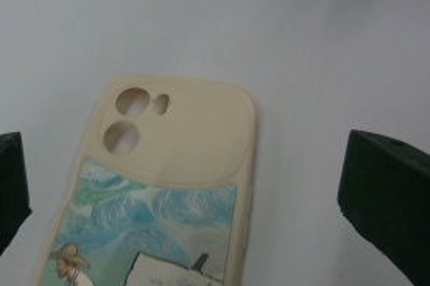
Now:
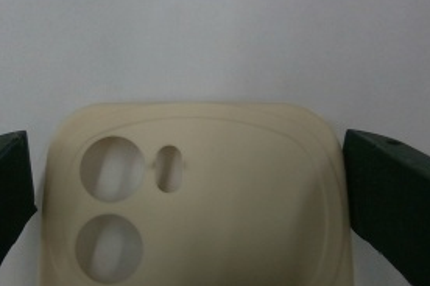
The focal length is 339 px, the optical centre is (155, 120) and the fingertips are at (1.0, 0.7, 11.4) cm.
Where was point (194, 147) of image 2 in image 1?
[178, 96]
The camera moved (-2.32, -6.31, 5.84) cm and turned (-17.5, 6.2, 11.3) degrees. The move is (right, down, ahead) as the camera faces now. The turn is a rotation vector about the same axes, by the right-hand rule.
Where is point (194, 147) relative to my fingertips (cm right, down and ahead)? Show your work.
In image 1: (178, 96)
Lens distortion: small
Without the rotation = (178, 96) rotated by (17.5, -6.2, -11.3) degrees = (125, -14)
Disparity in y = -14 - 147 = -161 px
Pixels from centre = -14 - 120 = -134 px
Depth = (focal length × move down - pixels from centre × move ahead) / disparity = (339 × (-6.31) - (-134) × 5.84) / (-161) = (-2139.09 - (-782.56)) / (-161) = -1356.53 / (-161) = 8.4 cm
Right of the camera = (x - centre x) × depth / focal length = (194 - 155) × 8.4 / 339 = 1.0 cm
Down from the camera = (y - centre y) × depth / focal length = (147 - 120) × 8.4 / 339 = 0.7 cm
Offset = (right, down, depth) - fingertips = (1.0, 0.7, 8.4) - (1.0, 0.7, 11.4) = (0.0, 0.0, -3.0) cm
Between the fingers? maybe
